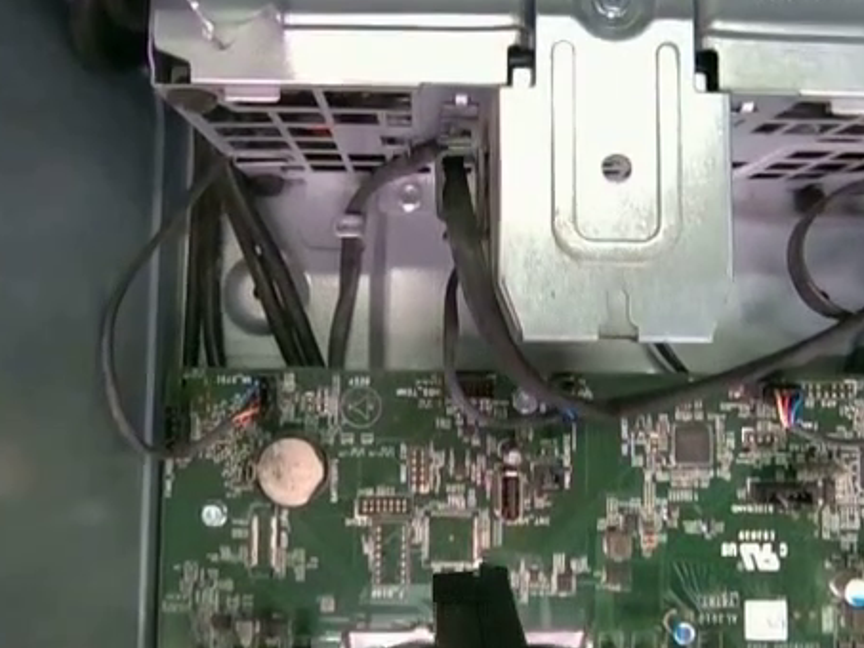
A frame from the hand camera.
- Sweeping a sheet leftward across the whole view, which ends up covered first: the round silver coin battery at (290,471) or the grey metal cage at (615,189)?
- The grey metal cage.
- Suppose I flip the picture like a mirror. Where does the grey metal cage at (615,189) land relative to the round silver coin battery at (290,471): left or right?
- Left.
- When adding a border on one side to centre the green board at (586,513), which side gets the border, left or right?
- Right.
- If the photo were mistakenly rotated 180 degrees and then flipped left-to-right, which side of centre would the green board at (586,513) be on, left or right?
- Right.
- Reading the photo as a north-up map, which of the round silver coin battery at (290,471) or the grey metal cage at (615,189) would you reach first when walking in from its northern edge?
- The grey metal cage.
